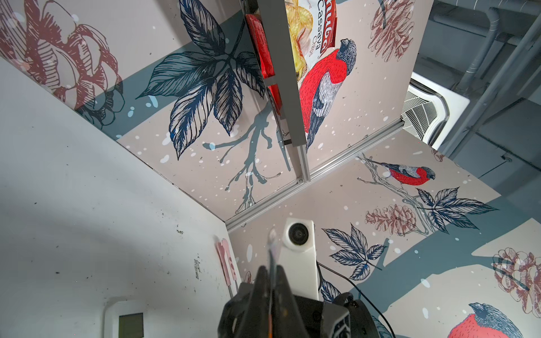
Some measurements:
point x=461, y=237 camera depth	62.8cm
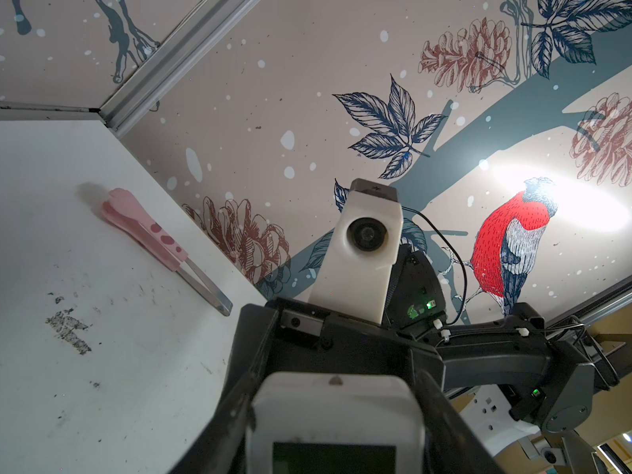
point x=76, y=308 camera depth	29.3cm
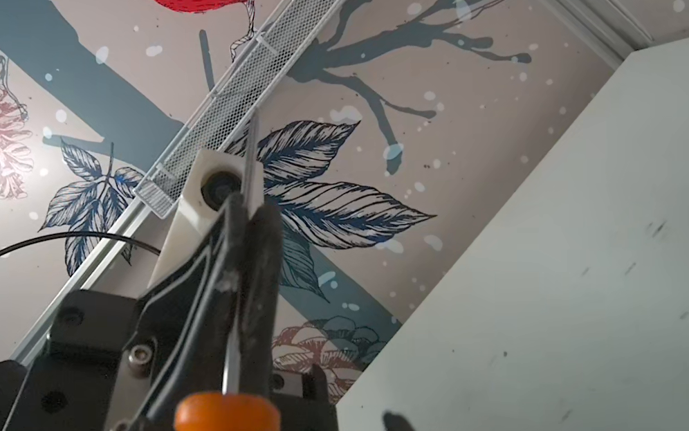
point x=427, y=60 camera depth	65.8cm
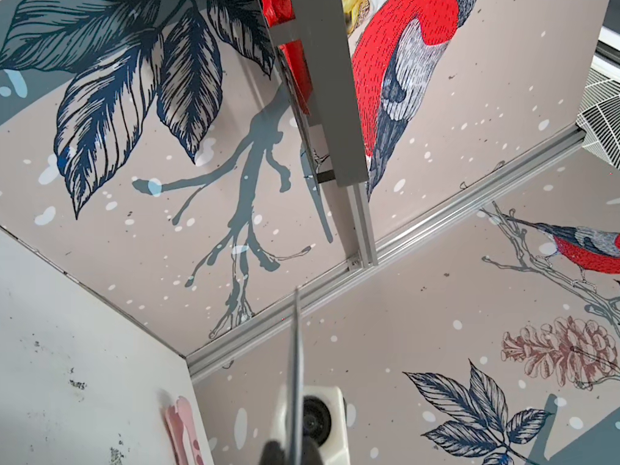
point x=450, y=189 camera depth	87.8cm
